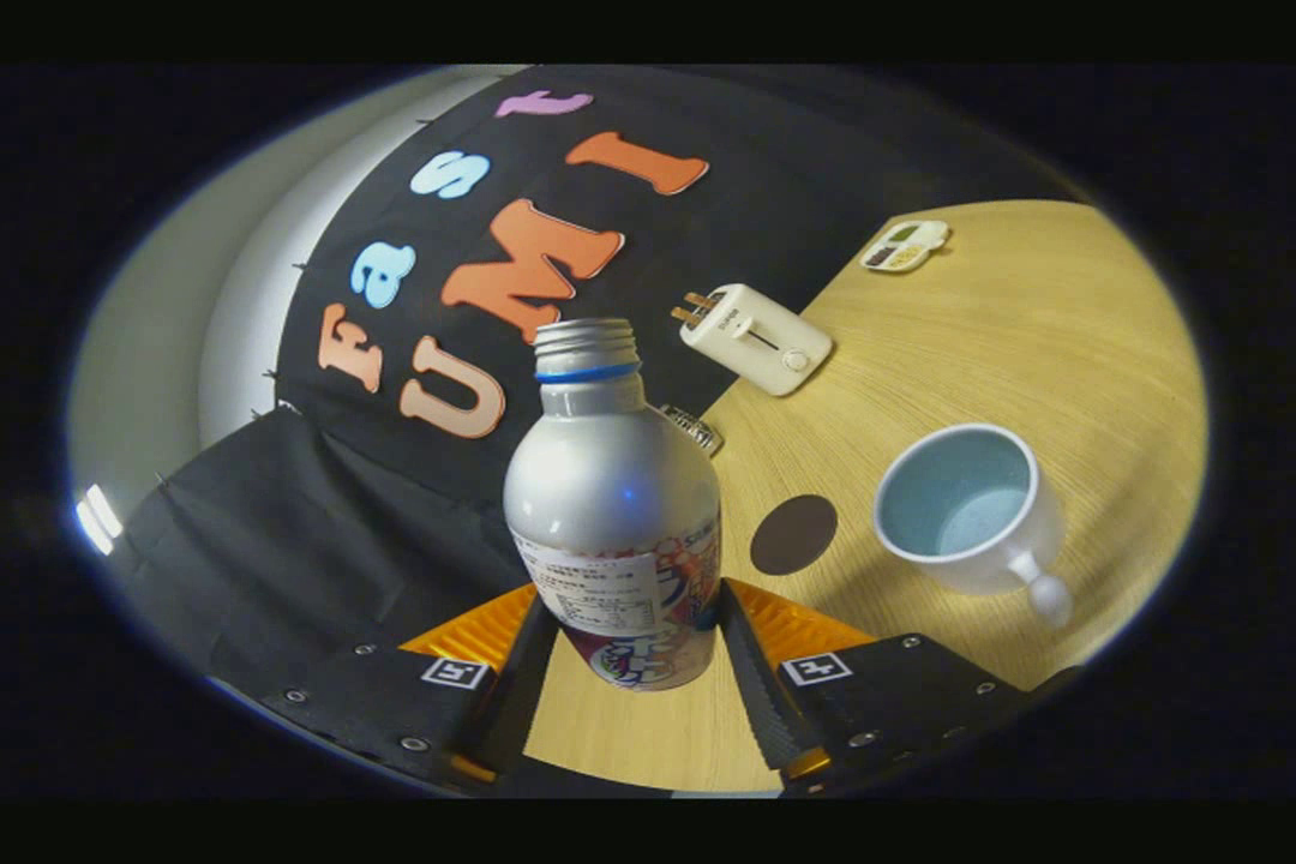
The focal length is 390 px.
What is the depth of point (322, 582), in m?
0.879
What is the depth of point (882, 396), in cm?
28.1
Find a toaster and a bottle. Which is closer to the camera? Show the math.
Toaster: pixel (756, 337), depth ≈ 42.3 cm
Bottle: pixel (615, 516), depth ≈ 9.5 cm
Depths: 9.5 < 42.3
Answer: bottle
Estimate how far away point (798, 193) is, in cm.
56.2
